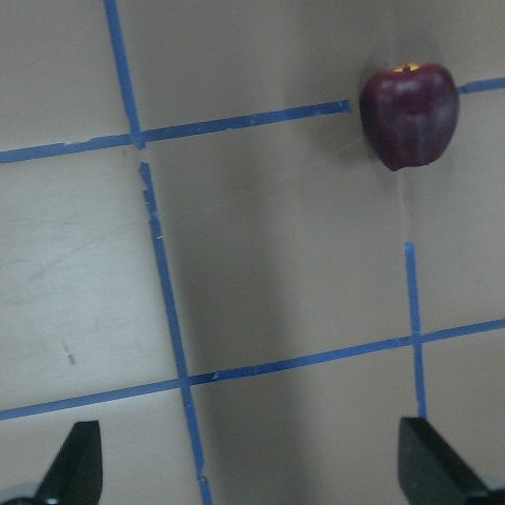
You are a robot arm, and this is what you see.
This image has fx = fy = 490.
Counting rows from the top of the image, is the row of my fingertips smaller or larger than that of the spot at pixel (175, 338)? larger
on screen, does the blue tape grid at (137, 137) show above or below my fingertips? above
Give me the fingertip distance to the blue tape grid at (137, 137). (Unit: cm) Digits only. 32.3
